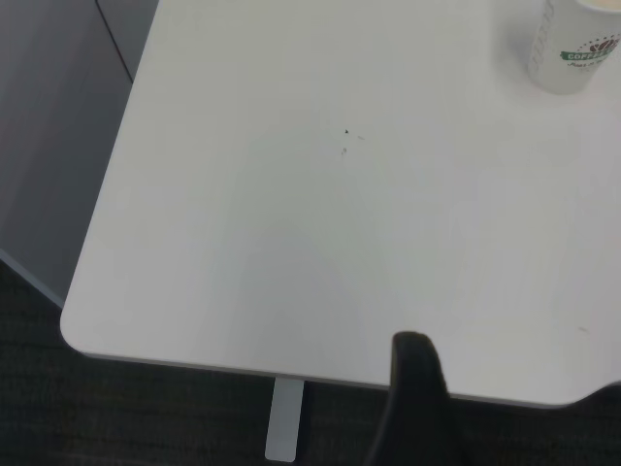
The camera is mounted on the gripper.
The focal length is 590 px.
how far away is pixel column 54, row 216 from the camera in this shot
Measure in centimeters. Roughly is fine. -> 93
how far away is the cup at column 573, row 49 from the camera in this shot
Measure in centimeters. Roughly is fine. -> 53
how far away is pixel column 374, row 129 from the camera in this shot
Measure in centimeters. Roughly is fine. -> 59
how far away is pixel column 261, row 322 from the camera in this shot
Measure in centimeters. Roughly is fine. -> 51
